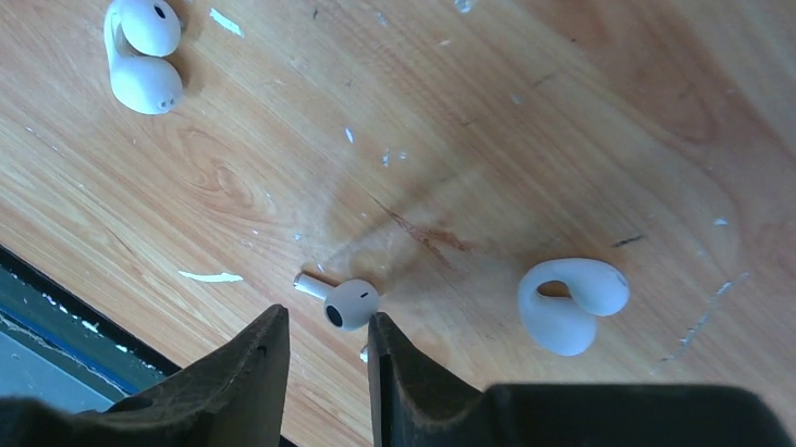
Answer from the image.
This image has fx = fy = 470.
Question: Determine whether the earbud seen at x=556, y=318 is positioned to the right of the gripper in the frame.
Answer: Yes

